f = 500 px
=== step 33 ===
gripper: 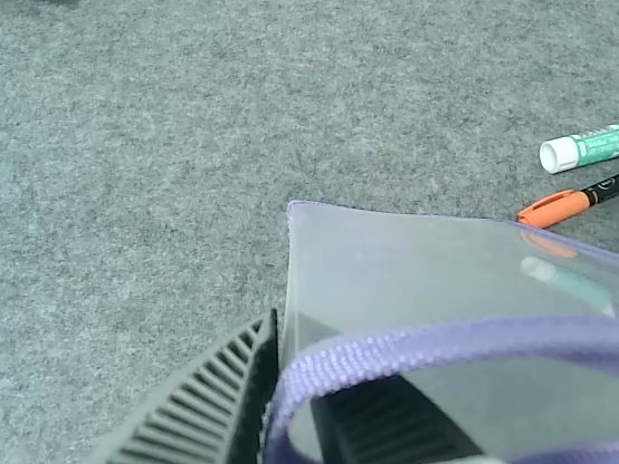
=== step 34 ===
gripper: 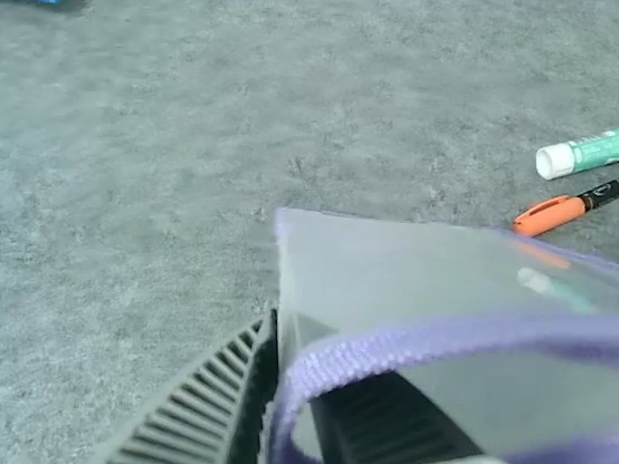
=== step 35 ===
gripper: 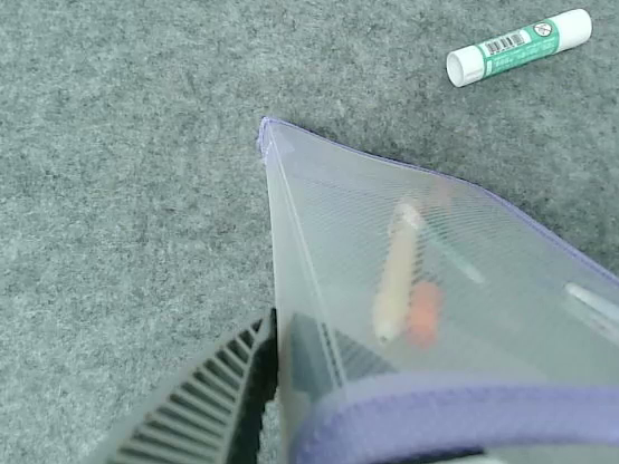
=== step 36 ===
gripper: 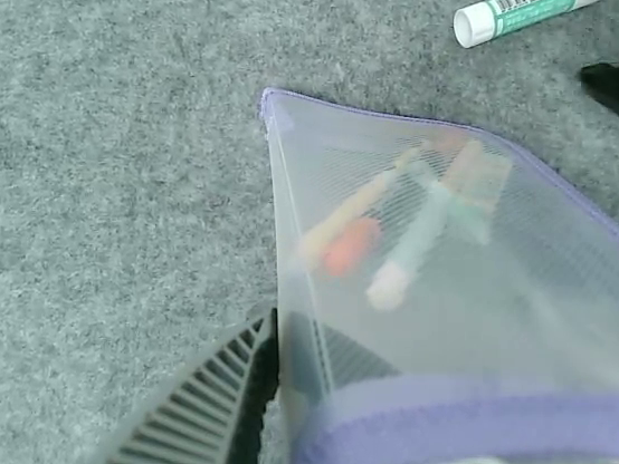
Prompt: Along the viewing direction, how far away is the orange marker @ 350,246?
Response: The camera is 7.5 in from the orange marker @ 350,246.

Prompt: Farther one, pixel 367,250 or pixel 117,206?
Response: It would be pixel 117,206.

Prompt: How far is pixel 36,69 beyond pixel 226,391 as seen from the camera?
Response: by 6.6 in

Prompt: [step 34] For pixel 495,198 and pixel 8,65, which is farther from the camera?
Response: Pixel 8,65 is further away.

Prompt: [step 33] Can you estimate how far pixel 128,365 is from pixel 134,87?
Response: Looks like 7.7 in.

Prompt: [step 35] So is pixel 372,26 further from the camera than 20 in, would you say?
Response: No

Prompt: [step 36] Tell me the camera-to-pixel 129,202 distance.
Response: Close to 10.3 in.

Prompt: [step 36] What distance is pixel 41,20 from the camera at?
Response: I'd estimate 10.7 in.

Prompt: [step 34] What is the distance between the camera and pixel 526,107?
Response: Roughly 13.2 in.

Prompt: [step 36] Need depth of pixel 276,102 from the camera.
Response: It's 10.4 in away.

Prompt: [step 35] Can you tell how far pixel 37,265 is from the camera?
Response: That's 10.7 in.

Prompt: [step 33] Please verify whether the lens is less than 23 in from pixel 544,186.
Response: Yes

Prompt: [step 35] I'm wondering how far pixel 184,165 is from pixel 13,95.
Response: That's roughly 4.0 in.

